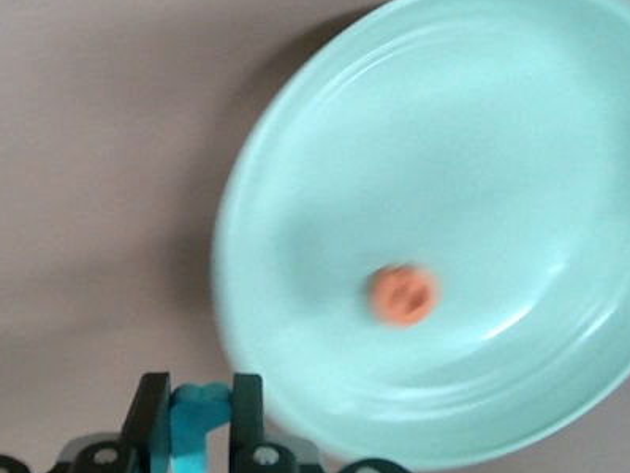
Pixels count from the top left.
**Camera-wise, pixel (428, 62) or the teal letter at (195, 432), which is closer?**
teal letter at (195, 432)

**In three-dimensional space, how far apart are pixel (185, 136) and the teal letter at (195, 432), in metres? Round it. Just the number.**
0.11

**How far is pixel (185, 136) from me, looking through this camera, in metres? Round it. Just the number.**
0.22

